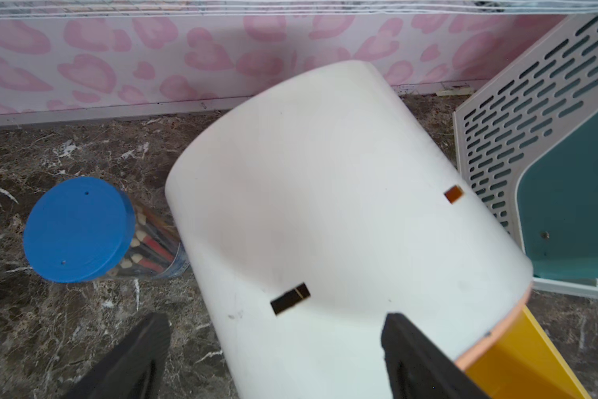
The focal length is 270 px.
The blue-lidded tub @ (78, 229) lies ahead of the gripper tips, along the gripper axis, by 8.6 cm.
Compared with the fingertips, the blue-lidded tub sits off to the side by 13.5 cm to the left.
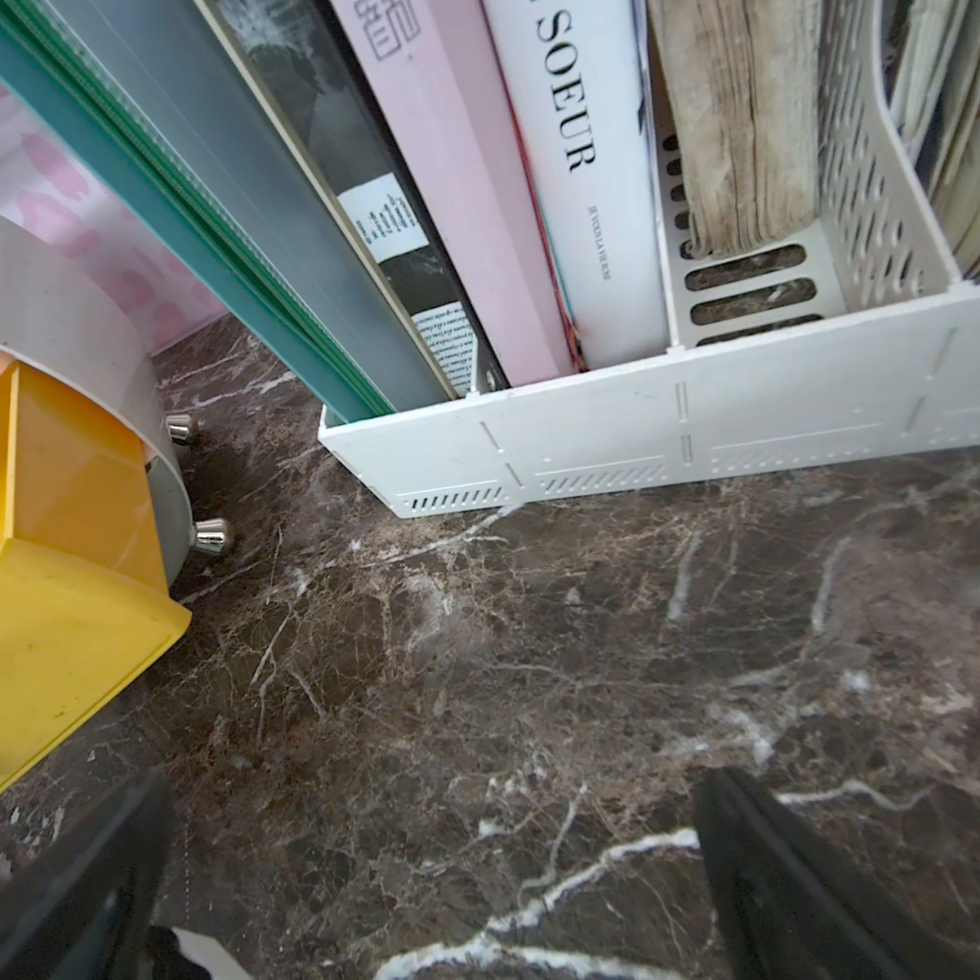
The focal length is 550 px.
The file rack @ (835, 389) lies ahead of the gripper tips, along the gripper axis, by 13.8 cm.
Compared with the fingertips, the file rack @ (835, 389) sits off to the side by 15.2 cm to the right.
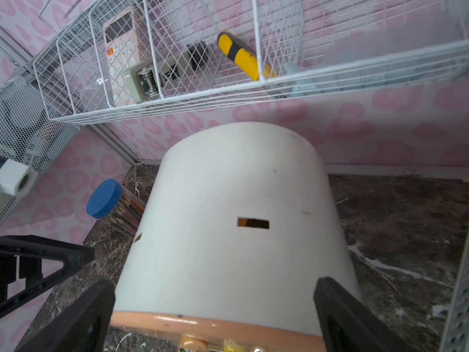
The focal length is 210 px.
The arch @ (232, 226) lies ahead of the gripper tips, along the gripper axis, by 5.6 cm.
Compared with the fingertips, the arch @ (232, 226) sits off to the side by 1.4 cm to the right.
